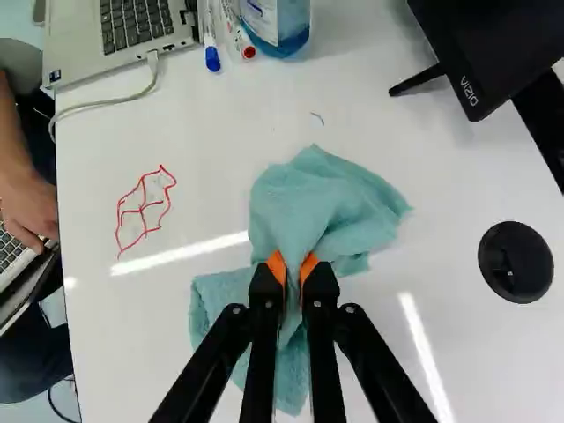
Prompt: Which is closer to where the photo was taken from, the laptop or the white tabletop?
Response: The white tabletop

Prompt: Tell me the distance from the camera to the round black disc. (Unit: m)
Response: ~0.228 m

Prompt: Determine the length of the red scribble. (Unit: m)
Response: ~0.101 m

